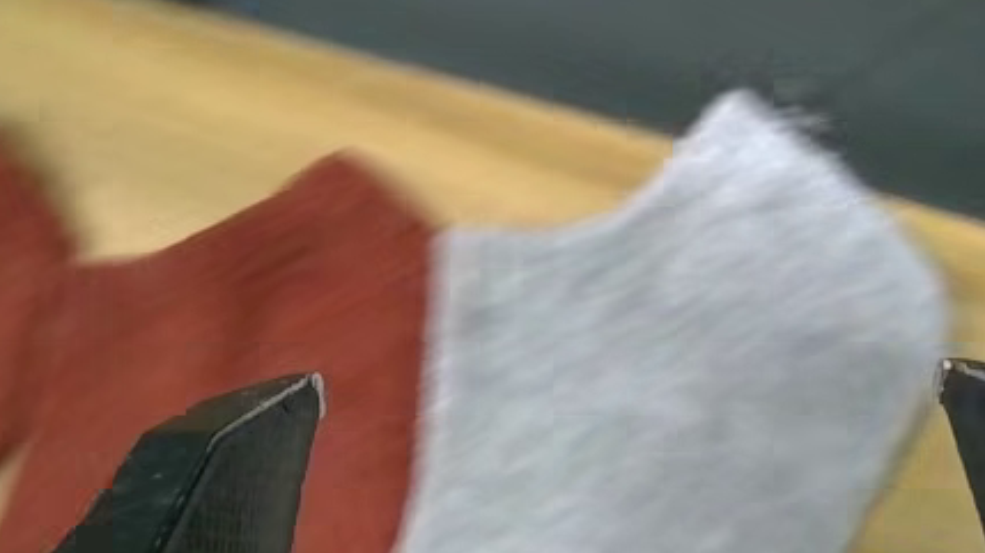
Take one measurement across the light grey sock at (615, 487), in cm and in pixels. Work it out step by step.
True span ≈ 8.0 cm
Endpoints: (421, 453), (855, 529)
Span in pixels = sqrt((855 - 421)^2 + (529 - 453)^2) = 441 px
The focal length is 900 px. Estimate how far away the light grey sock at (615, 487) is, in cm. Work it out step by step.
Distance = focal length * true span / span in pixels = 900 * 8.0 / 441 = 16.3 cm
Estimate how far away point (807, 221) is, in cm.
16.9
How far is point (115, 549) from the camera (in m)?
0.06
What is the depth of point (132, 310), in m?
0.18
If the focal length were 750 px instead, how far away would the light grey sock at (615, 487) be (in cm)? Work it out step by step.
Distance = focal length * true span / span in pixels = 750 * 8.0 / 441 = 13.6 cm
